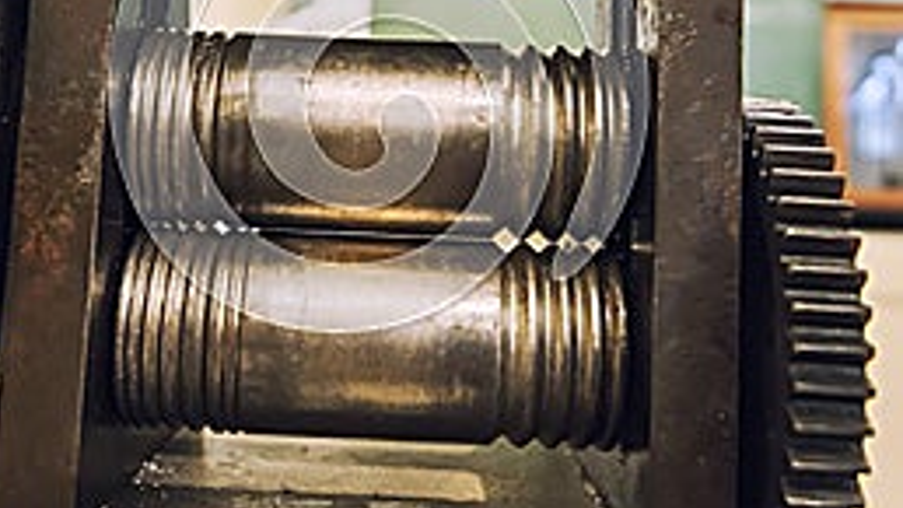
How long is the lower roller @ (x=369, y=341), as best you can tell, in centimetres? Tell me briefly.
Looks like 11.5 centimetres.
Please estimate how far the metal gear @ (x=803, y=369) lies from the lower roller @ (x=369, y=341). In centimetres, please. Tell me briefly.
Straight line: 9.7 centimetres.
